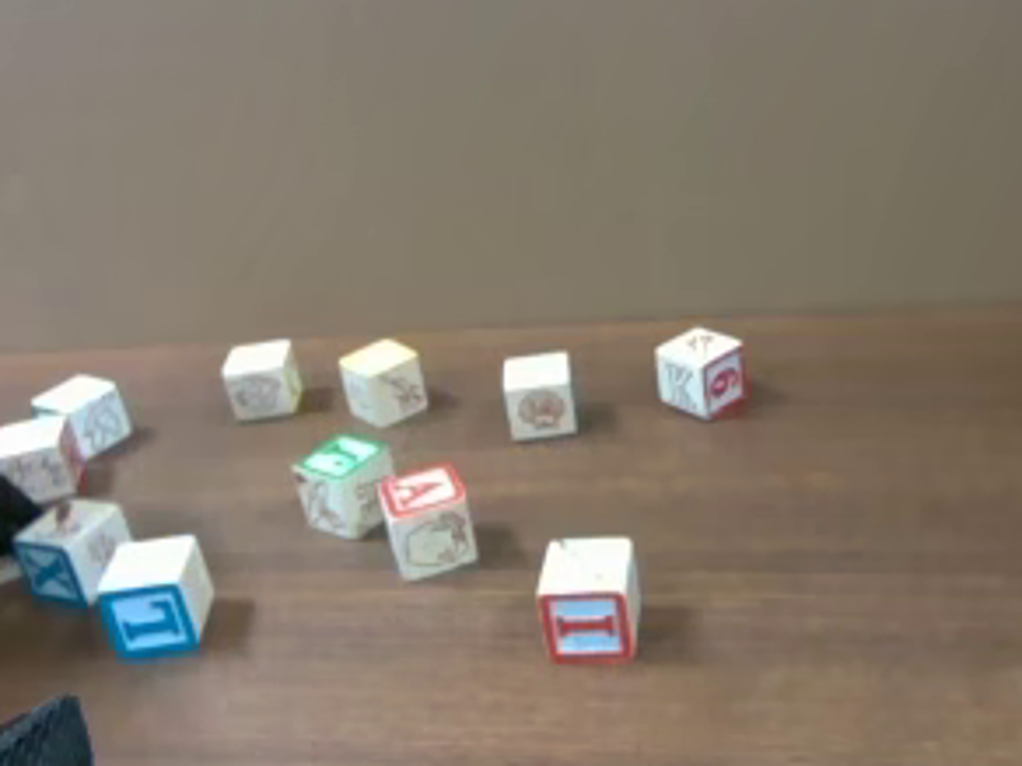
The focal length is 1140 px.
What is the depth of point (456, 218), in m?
0.626
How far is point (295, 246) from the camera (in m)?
0.645
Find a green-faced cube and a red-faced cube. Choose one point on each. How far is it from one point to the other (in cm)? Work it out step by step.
Green-faced cube: at (341, 473), depth ≈ 46.0 cm
Red-faced cube: at (425, 498), depth ≈ 43.5 cm
Gap across the image ≈ 3.9 cm
Depth gap = 46.0 - 43.5 = 2.5 cm
Straight-line distance = sqrt(gap across the image^2 + depth gap^2) = sqrt(3.9^2 + 2.5^2) = 4.6 cm
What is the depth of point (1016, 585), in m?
0.397
